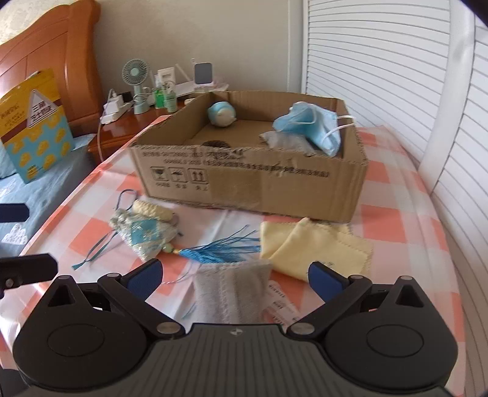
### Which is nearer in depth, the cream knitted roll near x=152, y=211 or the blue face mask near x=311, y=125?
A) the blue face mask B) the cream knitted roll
B

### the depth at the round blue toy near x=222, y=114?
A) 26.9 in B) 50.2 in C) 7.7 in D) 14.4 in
D

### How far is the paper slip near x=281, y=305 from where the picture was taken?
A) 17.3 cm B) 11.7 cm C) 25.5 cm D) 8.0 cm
A

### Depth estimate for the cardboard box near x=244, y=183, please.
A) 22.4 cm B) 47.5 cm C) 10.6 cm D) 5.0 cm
A

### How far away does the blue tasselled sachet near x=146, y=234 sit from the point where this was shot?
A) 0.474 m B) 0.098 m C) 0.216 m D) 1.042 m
C

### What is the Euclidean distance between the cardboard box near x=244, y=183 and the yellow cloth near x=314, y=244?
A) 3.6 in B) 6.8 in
A

